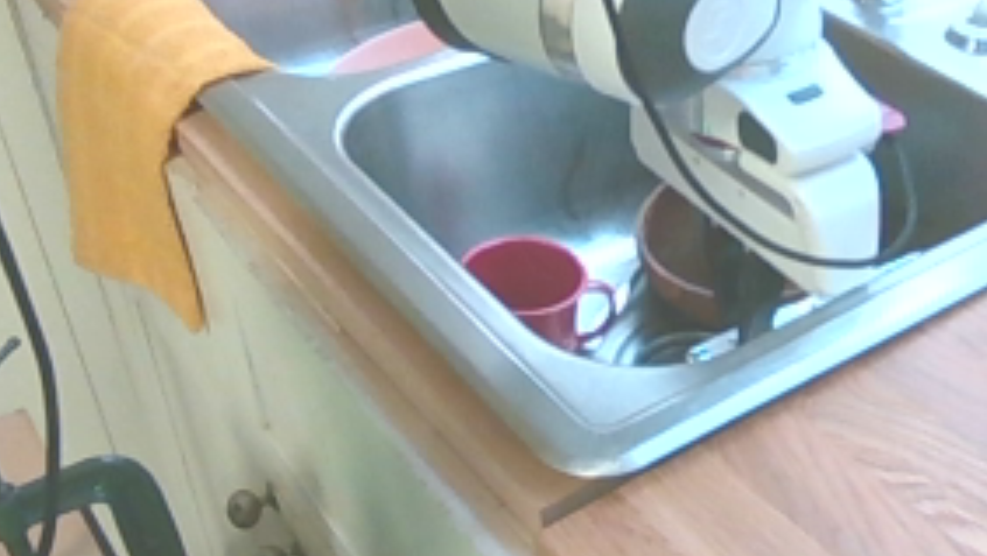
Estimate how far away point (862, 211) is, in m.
0.728
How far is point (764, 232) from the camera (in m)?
0.770
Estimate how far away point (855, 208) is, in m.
0.724
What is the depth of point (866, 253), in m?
0.741
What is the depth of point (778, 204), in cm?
75.2
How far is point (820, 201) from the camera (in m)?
0.712
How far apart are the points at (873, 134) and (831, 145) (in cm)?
2.9
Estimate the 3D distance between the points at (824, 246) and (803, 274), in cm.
3.4
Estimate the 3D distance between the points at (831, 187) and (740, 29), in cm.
10.8
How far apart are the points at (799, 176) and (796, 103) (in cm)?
3.8
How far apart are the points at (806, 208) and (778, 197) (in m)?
0.040
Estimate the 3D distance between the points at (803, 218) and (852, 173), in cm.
3.5
